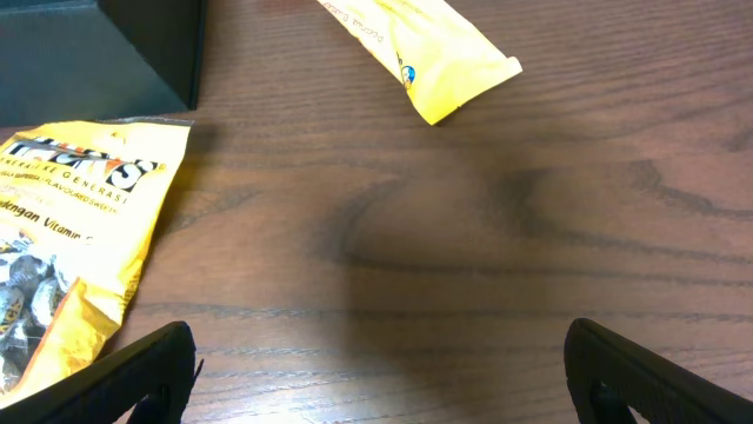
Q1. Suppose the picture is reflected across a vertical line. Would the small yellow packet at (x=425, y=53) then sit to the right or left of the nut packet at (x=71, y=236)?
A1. left

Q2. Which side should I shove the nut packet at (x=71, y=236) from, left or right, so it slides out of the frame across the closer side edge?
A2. right

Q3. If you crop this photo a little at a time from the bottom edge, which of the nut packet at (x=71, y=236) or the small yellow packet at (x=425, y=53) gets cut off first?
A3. the nut packet

